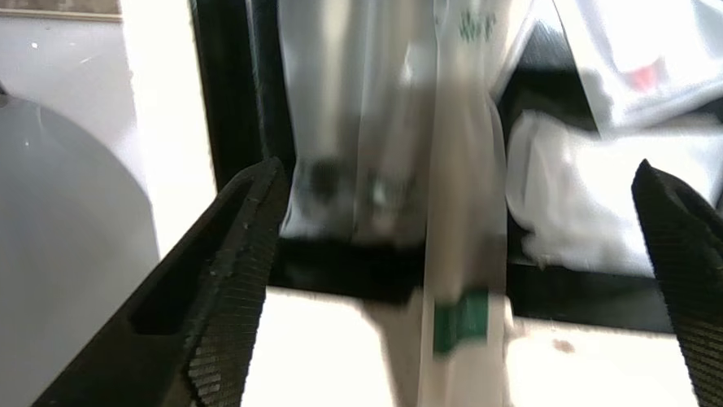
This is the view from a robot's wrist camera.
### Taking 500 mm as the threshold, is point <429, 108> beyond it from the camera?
No.

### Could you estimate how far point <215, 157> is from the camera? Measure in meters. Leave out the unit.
0.215

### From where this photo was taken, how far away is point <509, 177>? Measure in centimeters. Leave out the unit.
20.6

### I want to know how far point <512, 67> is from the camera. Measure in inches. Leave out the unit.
8.0

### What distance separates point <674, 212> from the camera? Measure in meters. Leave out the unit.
0.098

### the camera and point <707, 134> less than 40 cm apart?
Yes.

